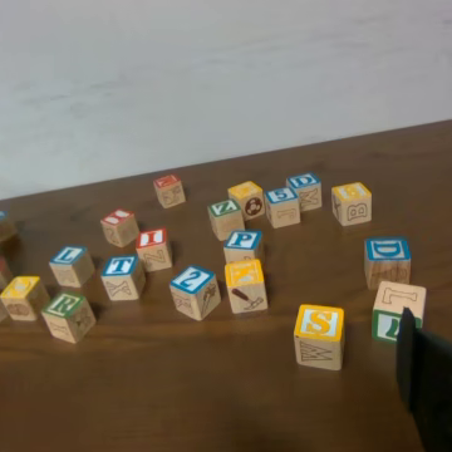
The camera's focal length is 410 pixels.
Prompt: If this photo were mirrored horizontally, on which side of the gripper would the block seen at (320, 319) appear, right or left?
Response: left

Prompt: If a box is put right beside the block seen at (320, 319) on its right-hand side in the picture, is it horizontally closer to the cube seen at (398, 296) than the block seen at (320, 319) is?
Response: yes

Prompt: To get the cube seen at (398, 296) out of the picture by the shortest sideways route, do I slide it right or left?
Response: right

